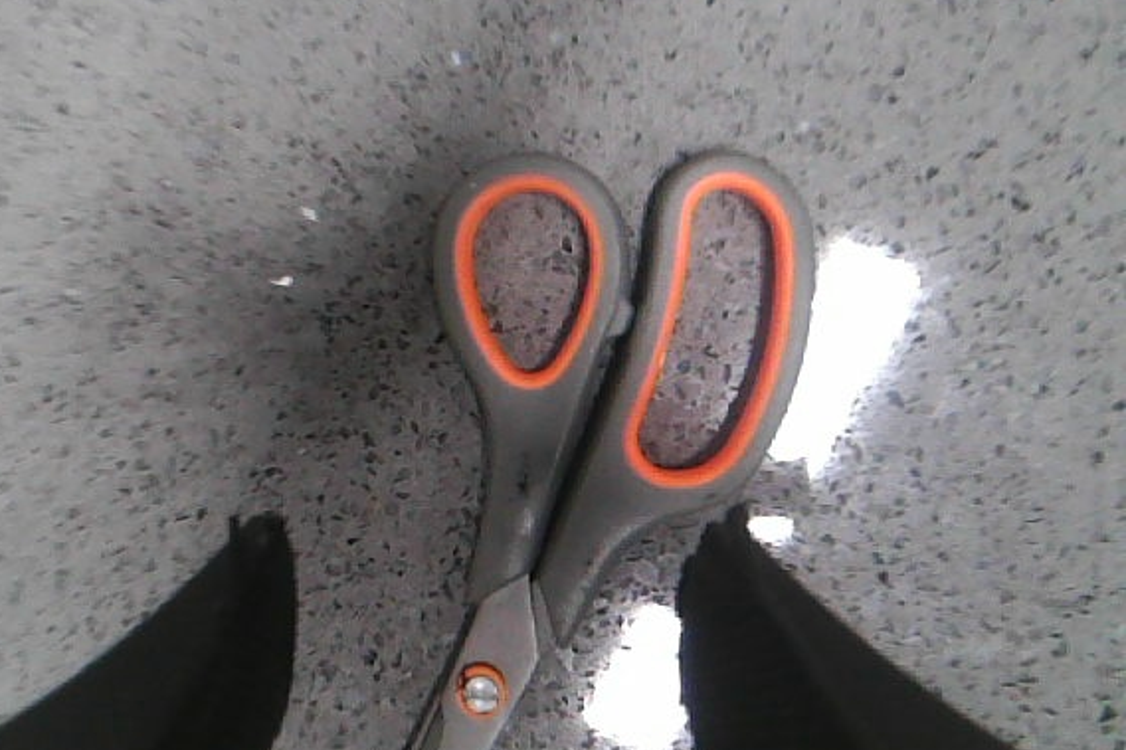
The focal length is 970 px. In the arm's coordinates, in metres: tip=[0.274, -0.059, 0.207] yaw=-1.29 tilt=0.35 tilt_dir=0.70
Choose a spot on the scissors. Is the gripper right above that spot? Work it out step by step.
Scissors: at (622, 343)
Going straight down, the gripper lands at: (541, 460)
Gap right in the image ≈ 0.016 m
Gap up in the image ≈ 0.023 m
Image right, in the arm's axes = (cos(yaw), sin(yaw)) = (cos(-1.29), sin(-1.29)) = (0.277, -0.961)
Image up, in the arm's axes = (-sin(yaw), cos(yaw)) = (0.961, 0.277)
Move = gap right × image right + gap up × image up = 0.016 × (0.277, -0.961) + 0.023 × (0.961, 0.277) = (0.027, -0.009) m
New position = tip + move = (0.274, -0.059) + (0.027, -0.009) = (0.301, -0.068) m
Length of the move = √(0.027² + (-0.009)²) = 0.028 m
Lined up (within 0.02 m)? 0.028 ≥ 0.02, so no
